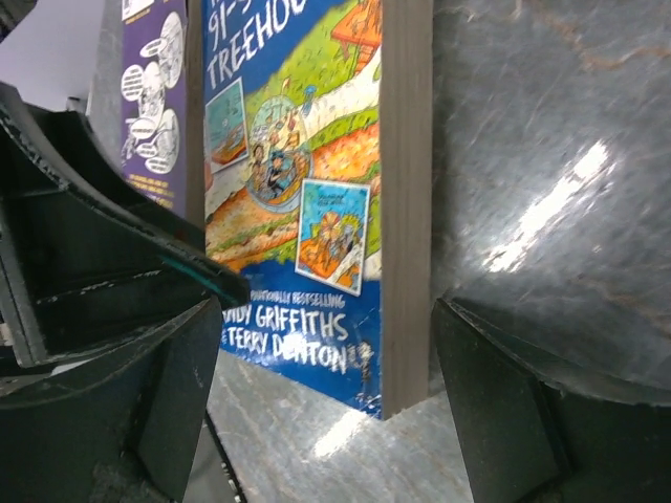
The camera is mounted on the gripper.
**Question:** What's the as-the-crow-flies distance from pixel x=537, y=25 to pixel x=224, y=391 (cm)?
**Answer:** 25.9

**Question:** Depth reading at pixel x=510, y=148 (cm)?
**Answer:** 13.2

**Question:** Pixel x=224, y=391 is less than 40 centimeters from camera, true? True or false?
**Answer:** true

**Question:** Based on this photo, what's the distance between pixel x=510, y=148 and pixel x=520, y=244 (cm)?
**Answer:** 3.1

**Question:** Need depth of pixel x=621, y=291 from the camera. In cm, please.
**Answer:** 11.3

